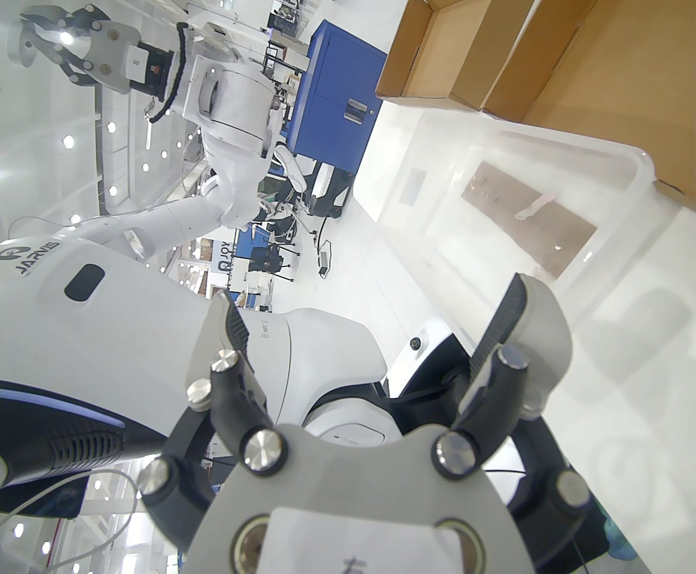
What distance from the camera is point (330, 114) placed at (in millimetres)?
1296

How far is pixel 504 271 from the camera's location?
12.90 inches

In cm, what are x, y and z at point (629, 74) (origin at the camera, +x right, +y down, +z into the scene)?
(26.5, -19.6, 22.9)

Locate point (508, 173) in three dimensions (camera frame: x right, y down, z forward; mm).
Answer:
(200, -133, 342)

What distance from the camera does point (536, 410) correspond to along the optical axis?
72 mm

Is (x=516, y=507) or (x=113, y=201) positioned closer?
(x=516, y=507)

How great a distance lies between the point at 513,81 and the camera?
0.30m

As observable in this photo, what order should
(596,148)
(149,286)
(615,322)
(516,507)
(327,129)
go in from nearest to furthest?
1. (516,507)
2. (596,148)
3. (615,322)
4. (149,286)
5. (327,129)

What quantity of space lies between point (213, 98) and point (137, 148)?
6.25 meters

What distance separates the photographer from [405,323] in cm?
152.1

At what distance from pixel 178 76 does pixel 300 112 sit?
1186 millimetres

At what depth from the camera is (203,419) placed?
75mm

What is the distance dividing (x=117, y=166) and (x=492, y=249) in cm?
625.9

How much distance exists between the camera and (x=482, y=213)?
36.9cm

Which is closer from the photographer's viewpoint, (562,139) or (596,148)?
(596,148)

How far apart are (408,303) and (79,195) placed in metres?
5.36

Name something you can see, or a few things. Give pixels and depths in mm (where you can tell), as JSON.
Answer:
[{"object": "clear plastic bin", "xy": [624, 162]}, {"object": "blue cabinet", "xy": [331, 92], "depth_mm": 1250}]

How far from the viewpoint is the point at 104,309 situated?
27.5cm
